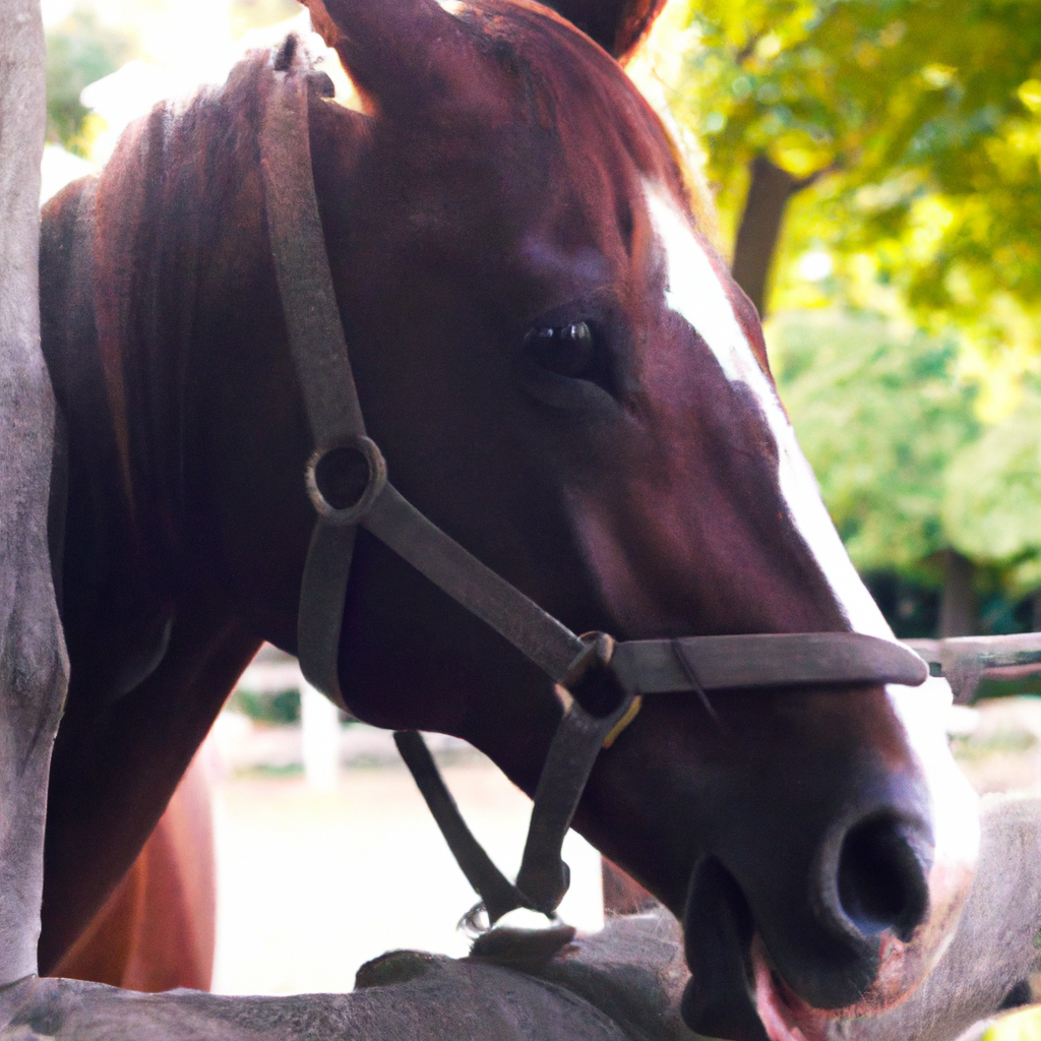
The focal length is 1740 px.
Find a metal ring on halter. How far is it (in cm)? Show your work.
Pixel: (343, 470)
Edge pixels: (323, 518), (369, 437)
Span in the image = sqrt((369 - 323)**2 + (518 - 437)**2) = 93 px
Actual span ~ 6.0 cm
Distance = focal length * actual span / span in the image = 1740 * 6.0 / 93 = 112.3 cm
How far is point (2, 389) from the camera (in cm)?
98.2
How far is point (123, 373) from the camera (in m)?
1.165
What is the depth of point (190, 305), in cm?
116.7
